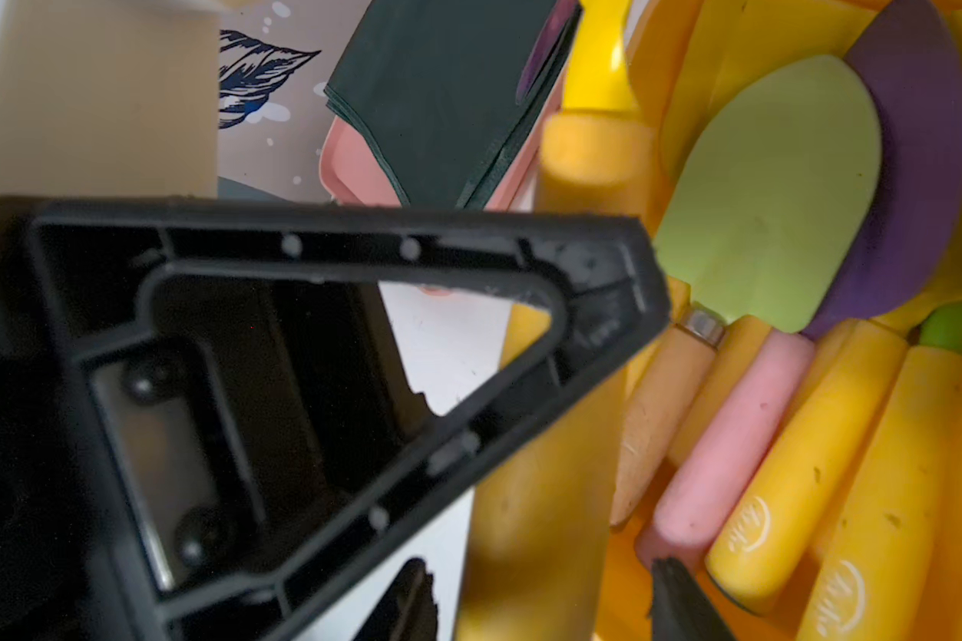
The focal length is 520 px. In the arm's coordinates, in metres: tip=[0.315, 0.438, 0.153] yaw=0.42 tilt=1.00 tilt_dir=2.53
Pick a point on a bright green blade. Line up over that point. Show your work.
Bright green blade: pixel (766, 211)
Spot straight below the gripper: (535, 585)
Error right in the picture ≈ 0.025 m
Error up in the picture ≈ 0.110 m
Picture right, in the arm's axes = (cos(yaw), sin(yaw)) = (cos(0.42), sin(0.42)) = (0.913, 0.408)
Picture up, in the arm's axes = (-sin(yaw), cos(yaw)) = (-0.408, 0.913)
Move = error right × picture right + error up × picture up = 0.025 × (0.913, 0.408) + 0.110 × (-0.408, 0.913) = (-0.022, 0.111) m
New position = tip + move = (0.315, 0.438) + (-0.022, 0.111) = (0.293, 0.549) m
Distance to move = √((-0.022)² + 0.111²) = 0.113 m
Lined up before the move (within 0.02 m)? 0.113 ≥ 0.02, so no
